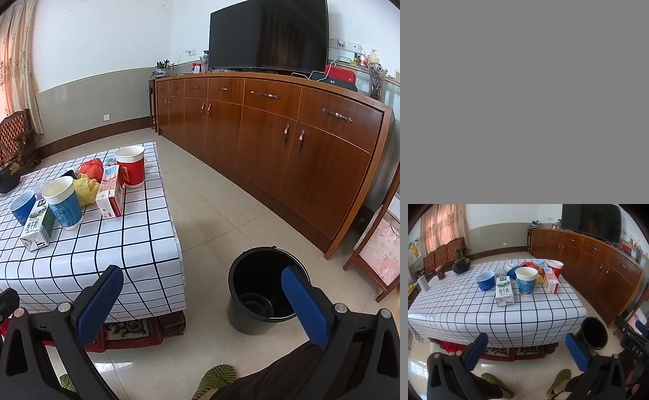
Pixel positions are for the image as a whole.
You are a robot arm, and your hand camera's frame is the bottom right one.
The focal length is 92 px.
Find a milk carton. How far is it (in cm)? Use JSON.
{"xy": [504, 291], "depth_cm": 27.2}
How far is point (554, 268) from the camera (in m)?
0.345
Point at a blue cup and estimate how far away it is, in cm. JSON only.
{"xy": [526, 280], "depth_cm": 26.3}
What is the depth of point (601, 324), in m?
0.478
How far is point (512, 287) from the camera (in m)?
0.358
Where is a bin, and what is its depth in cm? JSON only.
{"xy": [594, 333], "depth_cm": 54.3}
